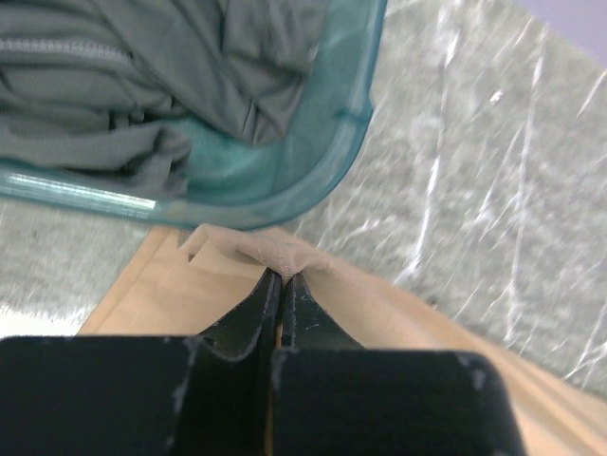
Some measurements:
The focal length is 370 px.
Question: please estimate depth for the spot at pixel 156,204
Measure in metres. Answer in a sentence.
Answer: I'd estimate 0.163 m.

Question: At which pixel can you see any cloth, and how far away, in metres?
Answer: 275,253, 0.145 m

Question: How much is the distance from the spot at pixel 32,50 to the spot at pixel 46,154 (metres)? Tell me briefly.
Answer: Straight line: 0.069 m.

